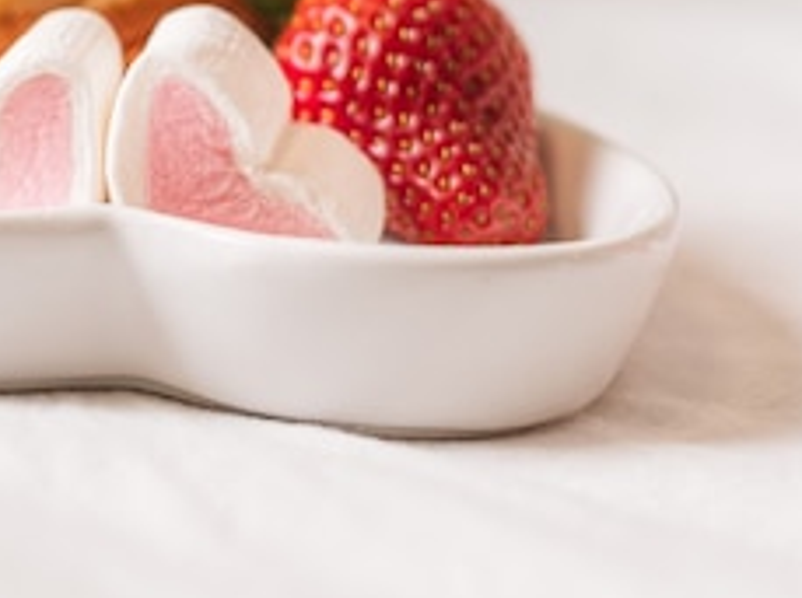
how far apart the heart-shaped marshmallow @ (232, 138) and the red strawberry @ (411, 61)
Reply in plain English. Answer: 3.3 cm
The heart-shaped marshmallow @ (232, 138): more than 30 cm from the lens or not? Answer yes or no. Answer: Yes.
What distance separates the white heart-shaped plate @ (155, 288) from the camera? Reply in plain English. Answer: Close to 46.2 cm.
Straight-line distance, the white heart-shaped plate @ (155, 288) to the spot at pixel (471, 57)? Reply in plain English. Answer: approx 6.0 cm
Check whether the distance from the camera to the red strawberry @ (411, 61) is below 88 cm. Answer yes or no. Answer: Yes.
